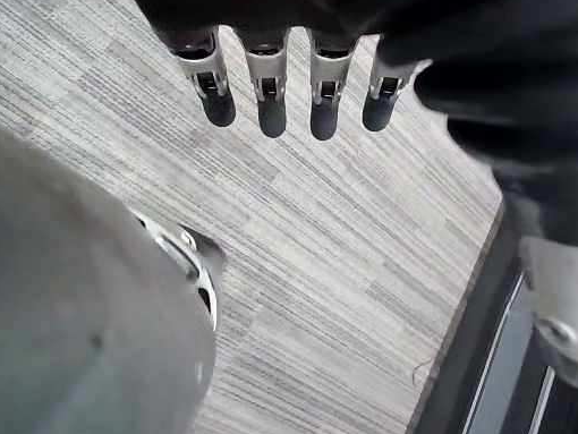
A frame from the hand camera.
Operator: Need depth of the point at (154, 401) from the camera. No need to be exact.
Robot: It's roughly 0.14 meters from the lens.
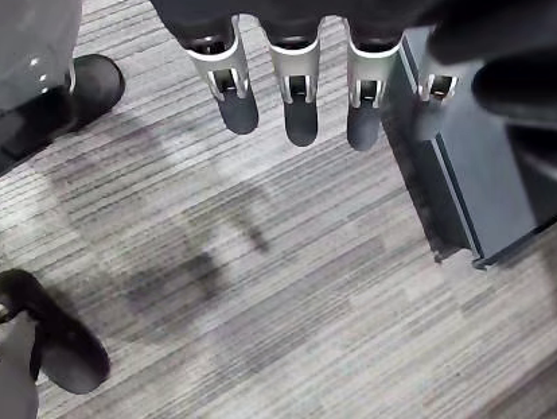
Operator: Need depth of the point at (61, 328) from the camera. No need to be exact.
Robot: It's roughly 0.56 meters from the lens.
